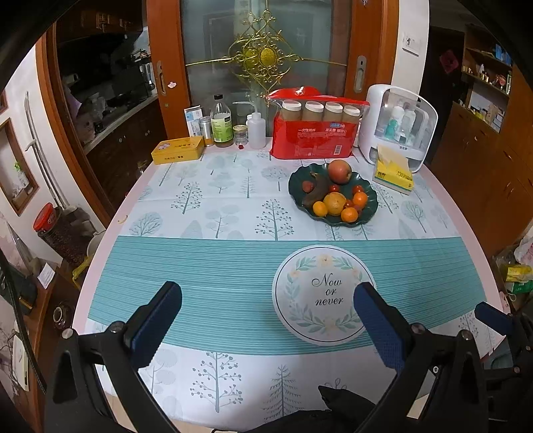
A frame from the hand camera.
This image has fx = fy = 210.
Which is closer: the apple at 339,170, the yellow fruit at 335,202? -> yellow fruit
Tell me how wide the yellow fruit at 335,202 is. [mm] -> 48
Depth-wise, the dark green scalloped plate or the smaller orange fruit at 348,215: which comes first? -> smaller orange fruit
